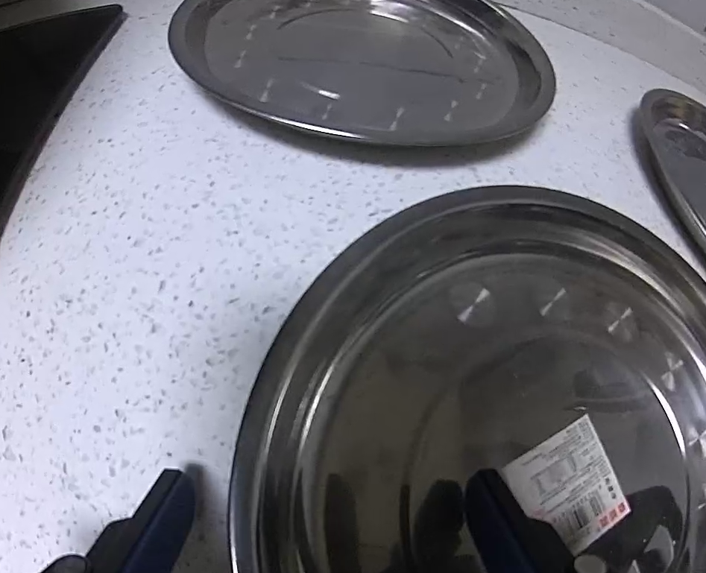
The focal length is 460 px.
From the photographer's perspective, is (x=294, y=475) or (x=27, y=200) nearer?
(x=294, y=475)

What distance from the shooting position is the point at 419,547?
10.6 cm

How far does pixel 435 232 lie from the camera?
13.8cm

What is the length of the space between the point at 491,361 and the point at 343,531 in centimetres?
6.6

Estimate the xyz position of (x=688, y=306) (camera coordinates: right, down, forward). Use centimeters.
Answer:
(12.9, 0.3, 14.1)

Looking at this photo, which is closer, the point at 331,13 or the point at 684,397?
the point at 684,397

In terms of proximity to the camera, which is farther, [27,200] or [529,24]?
[529,24]

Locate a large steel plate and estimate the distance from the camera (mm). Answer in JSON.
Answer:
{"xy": [488, 372], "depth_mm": 132}

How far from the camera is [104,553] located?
0.221 ft

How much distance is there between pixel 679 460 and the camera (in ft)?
0.411

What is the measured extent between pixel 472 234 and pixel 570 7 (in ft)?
0.778

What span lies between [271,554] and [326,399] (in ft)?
0.141

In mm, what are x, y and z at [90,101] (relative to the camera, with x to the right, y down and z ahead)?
(-114, -87, 168)

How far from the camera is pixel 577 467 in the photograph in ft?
0.396

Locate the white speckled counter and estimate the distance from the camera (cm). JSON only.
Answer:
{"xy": [115, 297], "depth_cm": 12.9}

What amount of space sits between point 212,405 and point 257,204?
0.227 ft

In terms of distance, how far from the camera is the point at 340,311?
0.123 metres

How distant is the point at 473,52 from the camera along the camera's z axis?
0.218m

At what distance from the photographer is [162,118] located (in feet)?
0.545
